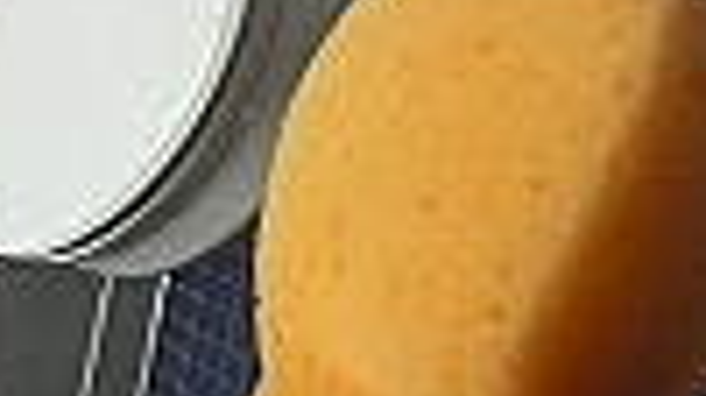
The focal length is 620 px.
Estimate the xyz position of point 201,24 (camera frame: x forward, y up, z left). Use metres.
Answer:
(0.330, 0.093, 0.081)

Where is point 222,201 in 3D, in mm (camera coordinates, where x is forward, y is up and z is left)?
(378, -2, 79)

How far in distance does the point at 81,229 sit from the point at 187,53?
0.15 m

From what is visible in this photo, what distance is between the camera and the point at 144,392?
116.1 cm

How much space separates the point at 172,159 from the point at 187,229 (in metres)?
0.07

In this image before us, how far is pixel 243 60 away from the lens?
0.32 metres

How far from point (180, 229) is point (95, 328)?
805 millimetres

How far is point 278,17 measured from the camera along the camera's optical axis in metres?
0.32

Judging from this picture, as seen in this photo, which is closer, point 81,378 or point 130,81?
point 130,81

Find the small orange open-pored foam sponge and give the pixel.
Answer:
(533, 180)

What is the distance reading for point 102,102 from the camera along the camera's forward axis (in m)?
0.39

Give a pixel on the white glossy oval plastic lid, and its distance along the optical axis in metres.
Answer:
(95, 31), 0.408 metres

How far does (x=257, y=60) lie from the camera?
0.32 m

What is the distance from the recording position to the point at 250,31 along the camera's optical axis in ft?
1.03

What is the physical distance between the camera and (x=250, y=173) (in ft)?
1.19

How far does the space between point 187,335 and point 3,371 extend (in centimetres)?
28.5

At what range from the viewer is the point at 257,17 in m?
0.31

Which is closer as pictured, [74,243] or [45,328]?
[74,243]

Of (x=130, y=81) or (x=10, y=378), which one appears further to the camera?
(x=10, y=378)
